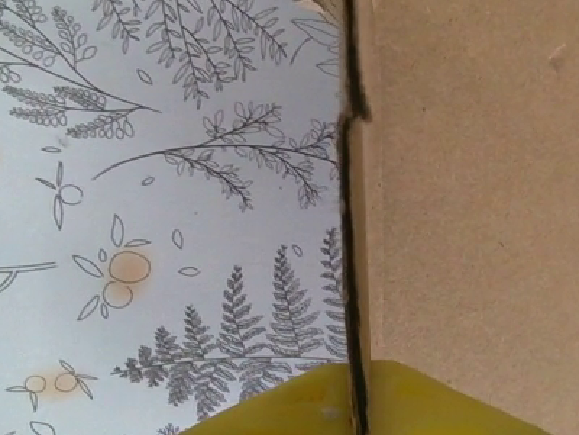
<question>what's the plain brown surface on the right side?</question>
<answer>it looks like a piece of cardboard.</answer>
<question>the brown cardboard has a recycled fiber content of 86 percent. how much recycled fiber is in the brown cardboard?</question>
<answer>it has 86 percent recycled fiber.</answer>
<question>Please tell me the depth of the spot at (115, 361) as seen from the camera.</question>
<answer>20.2 centimetres</answer>
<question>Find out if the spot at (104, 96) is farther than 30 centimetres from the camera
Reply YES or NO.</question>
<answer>NO</answer>
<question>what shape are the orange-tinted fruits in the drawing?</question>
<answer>round, like circles</answer>
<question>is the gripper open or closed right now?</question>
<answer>i can't tell for sure, since only a yellow piece shows at the bottom edge and no separate jaws are clear.</answer>
